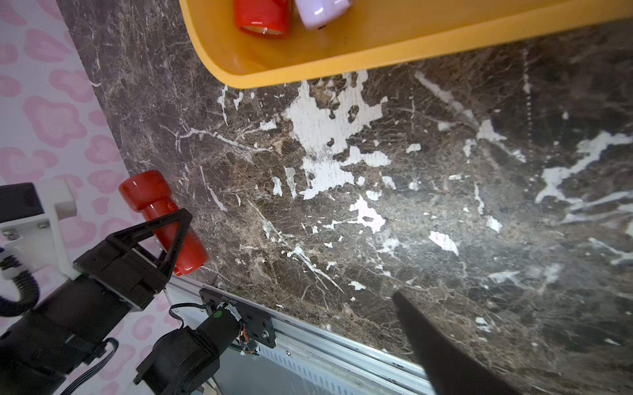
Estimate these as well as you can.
> Can you tell me whether the spot at pixel <115, 19> or the spot at pixel <505, 208> is closer to the camera?
The spot at pixel <505, 208>.
> Is the spot at pixel <549, 98> at a shallower depth than the spot at pixel <450, 218>?
Yes.
> How far would I have to move to get from the spot at pixel <505, 208> to the spot at pixel <450, 218> in a straight line in millimetres? A rough figure will do. Spell it out.
Forty millimetres.
> how far away is the spot at pixel <454, 248> from the spot at pixel <189, 89>
Report lengths in millimetres. A rough figure will do. Spell it out.
Three hundred eighty-six millimetres.
